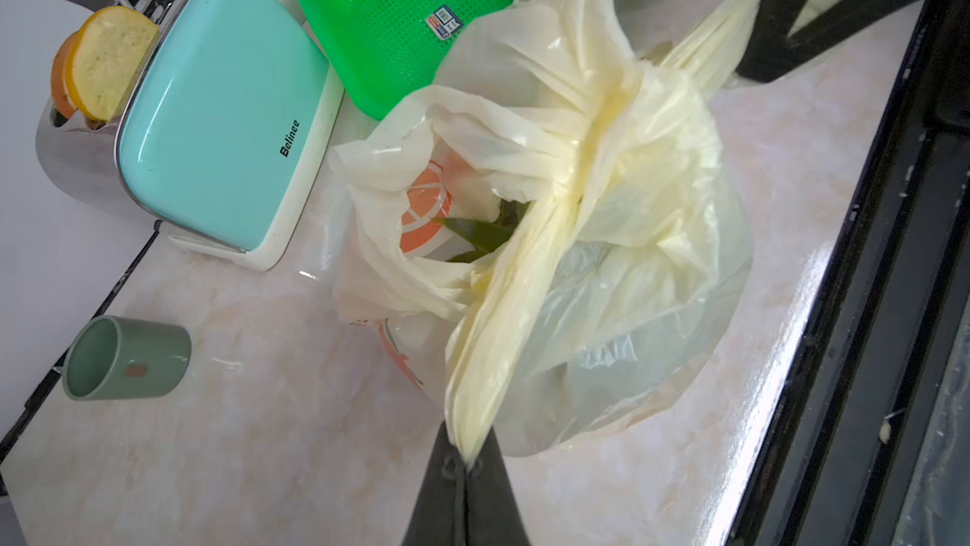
[INFO] the sage-green ceramic mug at (125, 358) aperture needed: 81mm
[INFO] direct distance the twisted knot at (599, 136)–the mint-green toaster at (219, 112): 381mm
[INFO] distance from camera to the twisted knot at (599, 136): 101mm
